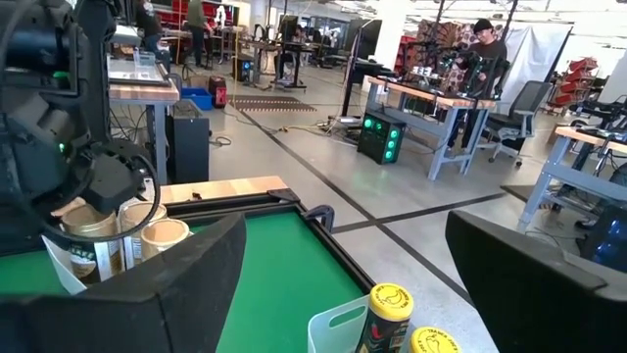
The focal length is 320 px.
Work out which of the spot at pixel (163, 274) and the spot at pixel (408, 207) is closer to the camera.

The spot at pixel (163, 274) is closest.

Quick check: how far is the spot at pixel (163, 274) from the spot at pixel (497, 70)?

Roughly 388 centimeters.

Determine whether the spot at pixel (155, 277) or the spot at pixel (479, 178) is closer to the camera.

That would be the spot at pixel (155, 277).

